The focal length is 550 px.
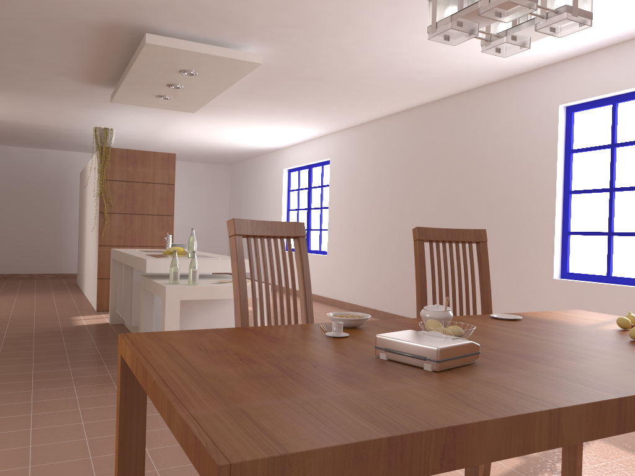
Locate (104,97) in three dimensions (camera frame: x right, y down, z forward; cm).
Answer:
(-242, -159, 624)

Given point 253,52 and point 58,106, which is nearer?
point 253,52

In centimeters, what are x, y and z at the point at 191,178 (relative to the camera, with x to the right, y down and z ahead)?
(-273, -129, 1188)

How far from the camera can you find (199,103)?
19.0 feet

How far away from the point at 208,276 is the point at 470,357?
349cm

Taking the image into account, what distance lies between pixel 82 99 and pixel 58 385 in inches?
157

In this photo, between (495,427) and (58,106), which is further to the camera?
(58,106)

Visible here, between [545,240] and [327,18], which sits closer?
[327,18]

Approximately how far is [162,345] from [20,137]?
9438 mm

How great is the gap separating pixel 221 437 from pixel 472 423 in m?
0.38

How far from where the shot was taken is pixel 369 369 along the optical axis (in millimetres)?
1150

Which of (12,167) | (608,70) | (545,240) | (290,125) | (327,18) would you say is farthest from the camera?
(12,167)

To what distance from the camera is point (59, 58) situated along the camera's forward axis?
485cm

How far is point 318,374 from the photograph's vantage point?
3.60 feet

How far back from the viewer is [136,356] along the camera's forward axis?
1197 millimetres

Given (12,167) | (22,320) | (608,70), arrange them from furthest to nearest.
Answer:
(12,167)
(22,320)
(608,70)

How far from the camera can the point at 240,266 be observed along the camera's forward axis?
179 cm

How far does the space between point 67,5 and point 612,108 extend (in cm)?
400

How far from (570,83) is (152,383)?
442 centimetres

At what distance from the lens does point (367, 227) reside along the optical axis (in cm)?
712

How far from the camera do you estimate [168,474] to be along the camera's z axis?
229 cm

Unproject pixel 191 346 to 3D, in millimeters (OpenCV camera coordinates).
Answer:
(-301, 261, 1317)

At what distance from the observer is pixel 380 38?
4.11 m
